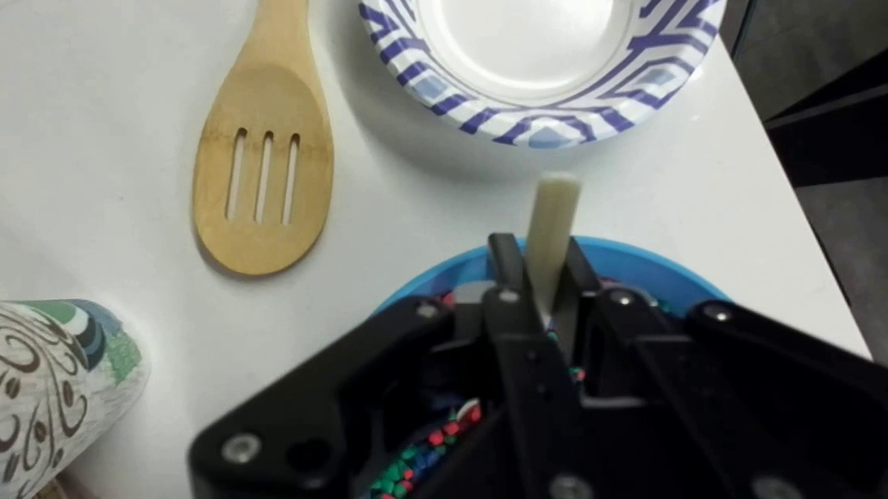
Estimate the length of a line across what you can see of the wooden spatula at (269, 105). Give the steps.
Actual span ~ 4.9 cm
Edge pixels: (213, 104), (326, 107)
Span in the image = sqrt((326 - 213)**2 + (107 - 104)**2) = 113 px
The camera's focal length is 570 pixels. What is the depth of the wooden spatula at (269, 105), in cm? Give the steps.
Distance = focal length * actual span / span in the image = 570 * 4.9 / 113 = 24.7 cm
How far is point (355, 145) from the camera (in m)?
0.26
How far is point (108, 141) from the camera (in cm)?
25.8
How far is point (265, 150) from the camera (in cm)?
25.8
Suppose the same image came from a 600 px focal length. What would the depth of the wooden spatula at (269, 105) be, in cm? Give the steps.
Distance = focal length * actual span / span in the image = 600 * 4.9 / 113 = 26.0 cm
